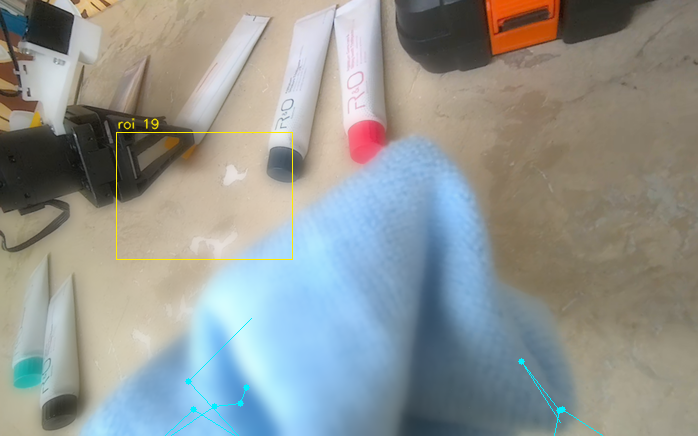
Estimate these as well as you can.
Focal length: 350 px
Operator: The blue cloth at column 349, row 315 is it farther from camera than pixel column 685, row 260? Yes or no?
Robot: no
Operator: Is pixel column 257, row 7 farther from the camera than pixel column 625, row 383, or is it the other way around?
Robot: pixel column 257, row 7
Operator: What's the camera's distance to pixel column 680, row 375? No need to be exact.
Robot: 17 centimeters
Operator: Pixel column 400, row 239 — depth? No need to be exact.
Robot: 8 centimeters
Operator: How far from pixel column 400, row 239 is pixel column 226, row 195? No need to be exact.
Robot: 29 centimeters
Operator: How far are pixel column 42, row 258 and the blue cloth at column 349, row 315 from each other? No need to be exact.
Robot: 60 centimeters
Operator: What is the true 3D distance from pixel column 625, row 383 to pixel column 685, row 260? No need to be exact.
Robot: 7 centimeters
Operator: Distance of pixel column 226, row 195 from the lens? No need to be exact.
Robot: 34 centimeters
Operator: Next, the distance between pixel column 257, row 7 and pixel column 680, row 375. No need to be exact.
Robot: 45 centimeters
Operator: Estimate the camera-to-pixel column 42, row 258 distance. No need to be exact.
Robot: 48 centimeters
